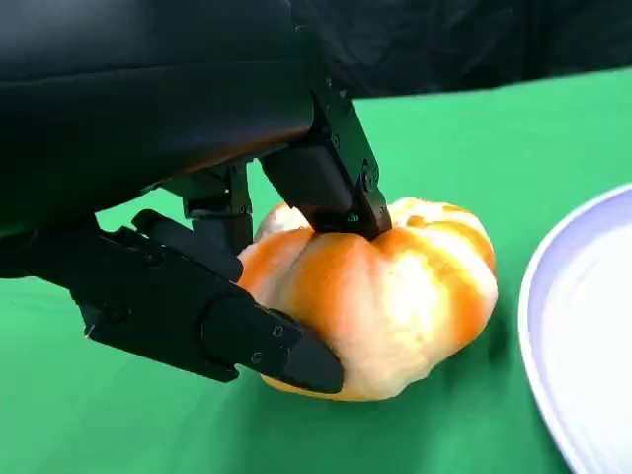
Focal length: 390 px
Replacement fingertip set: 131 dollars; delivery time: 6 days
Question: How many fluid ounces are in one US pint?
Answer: 16 fluid ounces

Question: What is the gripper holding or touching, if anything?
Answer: Its black fingers are touching a rounded, lobed orange-and-white object that looks like a bread roll.

Question: 20 centimetres: is the orange-and-white pumpkin-shaped bread roll @ (380,291) farther than that from the camera?
Answer: no

Question: How far is the orange-and-white pumpkin-shaped bread roll @ (380,291) located from pixel (595,274)?
Answer: That's roughly 10.5 centimetres.

Question: Let me know whether pixel (491,323) is farther from the camera than 10 centimetres.
Answer: yes

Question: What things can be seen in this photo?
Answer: A black robotic hand, an orange-and-white bun-like object, part of a pale round dish, a green surface and a dark background.

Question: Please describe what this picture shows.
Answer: A black robotic hand has its fingers around a lobed orange-and-white object on a green surface, with a pale round dish partly visible at the right.

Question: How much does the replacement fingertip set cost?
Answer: The replacement fingertip set costs 131 dollars.

Question: What's the depth of pixel (595,274) in this frame?
Answer: I'd say 16.0 centimetres.

